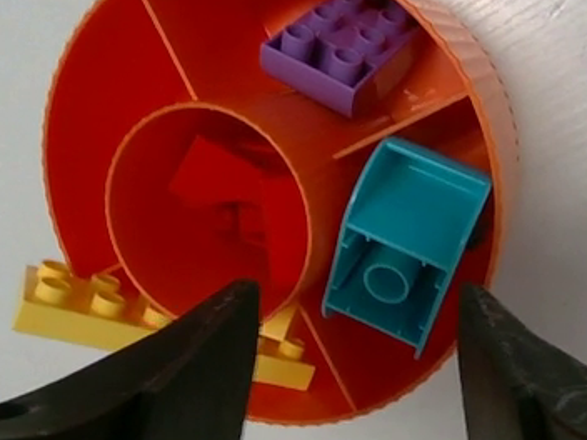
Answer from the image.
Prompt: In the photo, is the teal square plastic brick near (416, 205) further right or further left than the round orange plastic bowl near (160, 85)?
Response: Right.

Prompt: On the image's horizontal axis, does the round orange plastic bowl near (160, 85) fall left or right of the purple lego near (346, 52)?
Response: Left.

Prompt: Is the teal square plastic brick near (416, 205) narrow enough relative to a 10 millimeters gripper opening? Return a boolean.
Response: False

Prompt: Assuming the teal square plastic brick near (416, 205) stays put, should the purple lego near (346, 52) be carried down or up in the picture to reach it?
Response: Down.

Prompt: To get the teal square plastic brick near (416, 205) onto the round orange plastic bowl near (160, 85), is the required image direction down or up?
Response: Up.

